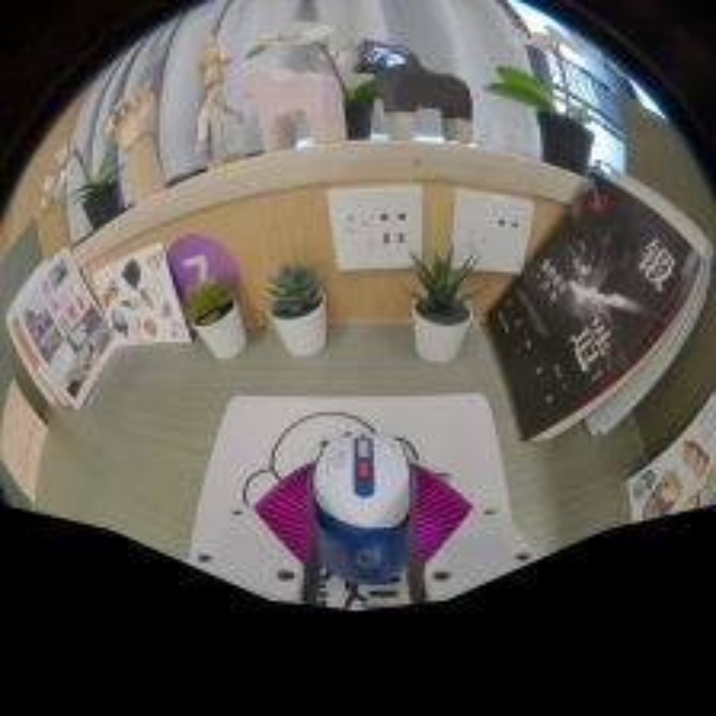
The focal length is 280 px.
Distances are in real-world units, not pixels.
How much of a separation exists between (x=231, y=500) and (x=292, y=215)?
10.62 inches

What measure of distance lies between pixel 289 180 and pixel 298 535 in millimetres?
272

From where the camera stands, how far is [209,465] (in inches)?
8.61

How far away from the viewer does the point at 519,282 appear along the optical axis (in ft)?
0.88

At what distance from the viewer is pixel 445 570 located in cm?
6.1

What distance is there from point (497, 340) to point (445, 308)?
0.267 feet

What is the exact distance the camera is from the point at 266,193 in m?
0.23

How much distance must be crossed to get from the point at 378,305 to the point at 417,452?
17.7 centimetres

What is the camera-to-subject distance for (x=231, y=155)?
33.4cm

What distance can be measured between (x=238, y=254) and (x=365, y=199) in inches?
6.05

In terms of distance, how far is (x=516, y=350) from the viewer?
0.26 metres

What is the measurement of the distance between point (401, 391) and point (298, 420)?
0.329ft

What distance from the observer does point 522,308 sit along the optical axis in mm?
258

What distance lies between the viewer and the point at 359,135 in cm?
35.4

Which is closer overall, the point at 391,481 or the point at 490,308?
the point at 391,481

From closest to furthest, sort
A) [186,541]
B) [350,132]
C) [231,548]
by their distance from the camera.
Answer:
[231,548]
[186,541]
[350,132]

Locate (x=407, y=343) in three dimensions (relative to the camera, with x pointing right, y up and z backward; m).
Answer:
(0.055, 0.015, -0.310)

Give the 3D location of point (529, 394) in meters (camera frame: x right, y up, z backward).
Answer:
(0.158, -0.035, -0.224)

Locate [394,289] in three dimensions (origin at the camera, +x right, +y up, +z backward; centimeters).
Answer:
(4.0, 7.6, -30.6)

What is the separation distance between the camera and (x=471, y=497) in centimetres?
18.5

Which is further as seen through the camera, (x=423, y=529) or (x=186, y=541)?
(x=186, y=541)

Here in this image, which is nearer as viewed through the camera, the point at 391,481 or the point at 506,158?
the point at 391,481

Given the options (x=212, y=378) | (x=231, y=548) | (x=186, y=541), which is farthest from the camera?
(x=212, y=378)
